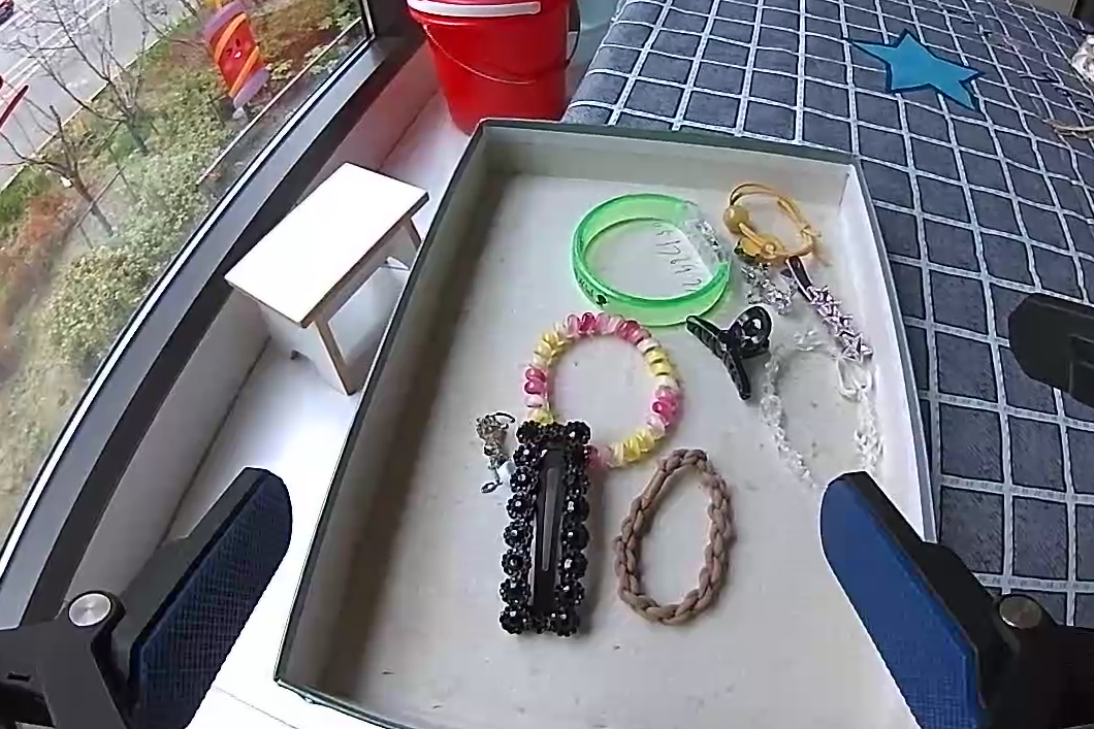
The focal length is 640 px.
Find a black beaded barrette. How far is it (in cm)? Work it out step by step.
Location: (544, 561)
Edge pixels: (507, 525), (586, 530)
Size in the image = √((586 - 507)² + (530 - 525)²) = 79 px
Actual size ≈ 2.7 cm
Distance = focal length × actual size / size in the image = 640 × 2.7 / 79 = 21.9 cm
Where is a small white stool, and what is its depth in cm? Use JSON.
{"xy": [354, 222], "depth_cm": 87.6}
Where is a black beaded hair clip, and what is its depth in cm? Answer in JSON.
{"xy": [744, 337], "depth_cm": 25.4}
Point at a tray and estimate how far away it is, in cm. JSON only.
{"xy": [779, 683], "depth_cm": 17.9}
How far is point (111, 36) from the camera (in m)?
0.629
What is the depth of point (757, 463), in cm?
23.4
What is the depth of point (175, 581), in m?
0.070
